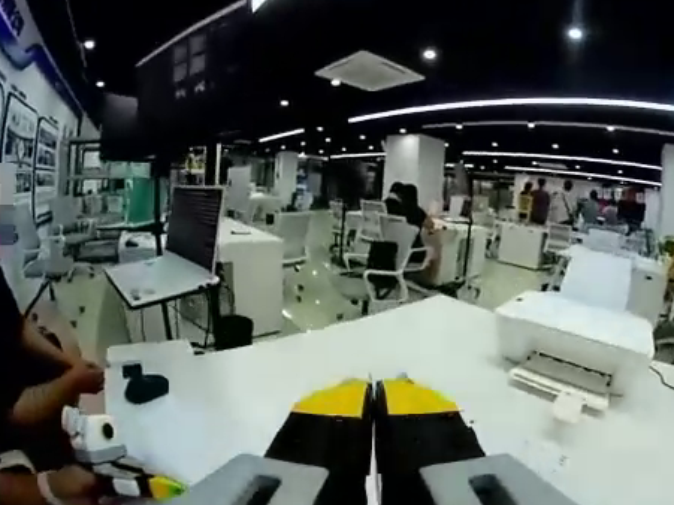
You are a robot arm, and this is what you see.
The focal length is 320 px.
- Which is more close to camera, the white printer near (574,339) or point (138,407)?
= point (138,407)
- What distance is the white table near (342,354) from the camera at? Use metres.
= 0.754
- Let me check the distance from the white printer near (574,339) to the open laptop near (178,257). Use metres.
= 1.105
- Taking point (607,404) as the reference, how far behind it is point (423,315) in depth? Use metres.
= 0.592
